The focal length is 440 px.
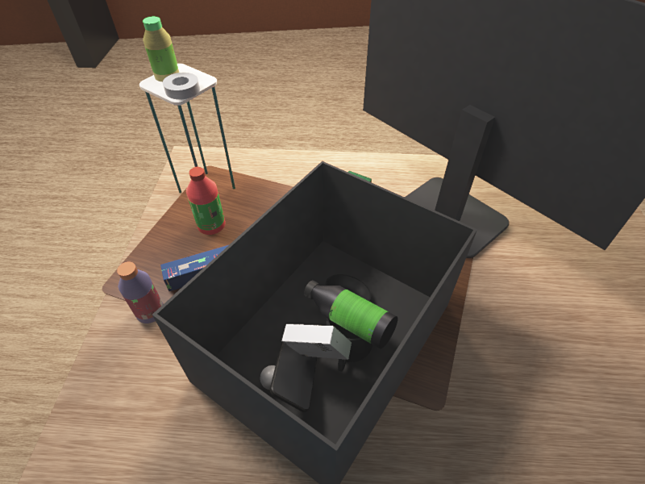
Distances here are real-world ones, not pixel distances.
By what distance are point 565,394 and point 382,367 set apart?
31.1 cm

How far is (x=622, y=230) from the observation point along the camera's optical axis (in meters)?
0.990

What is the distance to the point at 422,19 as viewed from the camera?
80.2 cm

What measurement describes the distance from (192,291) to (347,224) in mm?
354

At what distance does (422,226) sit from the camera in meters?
0.752

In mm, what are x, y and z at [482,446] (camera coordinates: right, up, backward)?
(252, -322, -688)

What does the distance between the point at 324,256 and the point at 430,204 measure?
29.4cm

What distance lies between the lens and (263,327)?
82.3cm

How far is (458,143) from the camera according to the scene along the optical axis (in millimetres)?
852

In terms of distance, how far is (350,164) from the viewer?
3.761ft

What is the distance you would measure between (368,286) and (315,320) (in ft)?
0.430

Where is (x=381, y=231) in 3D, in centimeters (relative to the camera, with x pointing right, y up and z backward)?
(11.2, 2.1, -82.4)

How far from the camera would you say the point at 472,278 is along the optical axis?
2.960 ft

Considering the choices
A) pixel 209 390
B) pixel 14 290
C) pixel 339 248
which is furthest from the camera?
pixel 14 290

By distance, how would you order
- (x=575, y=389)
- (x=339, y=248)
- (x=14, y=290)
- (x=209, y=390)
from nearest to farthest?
(x=209, y=390) < (x=575, y=389) < (x=339, y=248) < (x=14, y=290)

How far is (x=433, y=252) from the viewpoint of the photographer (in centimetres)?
77.8

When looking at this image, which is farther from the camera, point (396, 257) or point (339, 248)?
point (339, 248)

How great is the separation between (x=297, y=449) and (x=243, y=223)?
21.36 inches

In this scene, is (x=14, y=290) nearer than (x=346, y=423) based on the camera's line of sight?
No

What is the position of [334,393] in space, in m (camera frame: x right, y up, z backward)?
(0.021, -0.256, -0.739)

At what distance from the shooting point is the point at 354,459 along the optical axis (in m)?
0.668

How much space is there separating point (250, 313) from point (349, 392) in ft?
0.765

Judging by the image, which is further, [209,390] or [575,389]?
[575,389]
